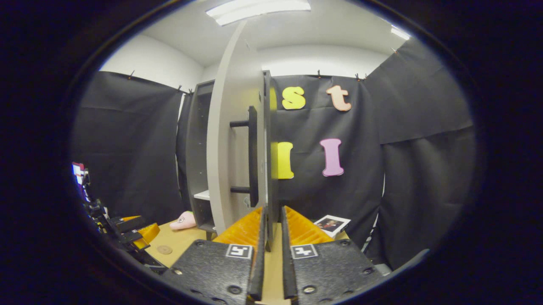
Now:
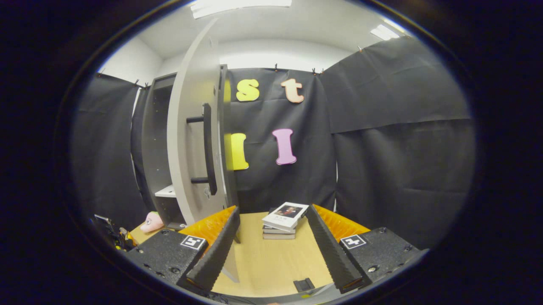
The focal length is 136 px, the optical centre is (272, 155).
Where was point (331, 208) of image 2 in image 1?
[371, 223]
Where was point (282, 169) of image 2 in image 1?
[328, 180]
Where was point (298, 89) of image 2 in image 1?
[344, 96]
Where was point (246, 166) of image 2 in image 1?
[291, 175]
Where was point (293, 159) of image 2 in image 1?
[341, 171]
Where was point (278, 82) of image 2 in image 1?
[323, 90]
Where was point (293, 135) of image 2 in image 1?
[341, 145]
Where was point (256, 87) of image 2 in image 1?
[301, 95]
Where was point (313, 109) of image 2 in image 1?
[361, 117]
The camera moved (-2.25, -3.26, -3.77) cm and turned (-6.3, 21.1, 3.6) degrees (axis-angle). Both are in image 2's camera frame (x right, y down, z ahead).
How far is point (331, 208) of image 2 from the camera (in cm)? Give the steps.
Same point in image 1: (371, 223)
Lens distortion: too large to triangulate
Depth ≈ 108.5 cm
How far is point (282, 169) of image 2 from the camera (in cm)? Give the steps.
Same point in image 1: (328, 180)
Lens distortion: small
Corrected for the turn = (328, 180) rotated by (6.3, -21.1, -3.6) degrees = (276, 162)
Parallax in y = 162 − 169 = -7 px, too small to triangulate
Depth ≈ 104.3 cm
